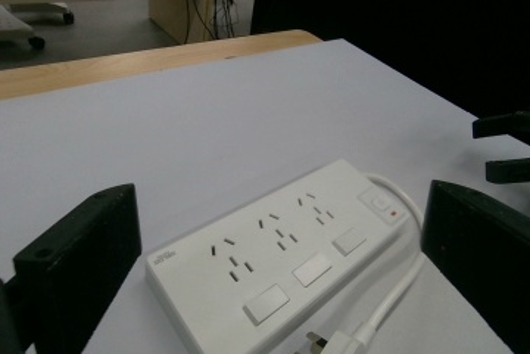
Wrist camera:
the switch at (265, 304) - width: 0.6 inches
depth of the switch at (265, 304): 7.9 inches
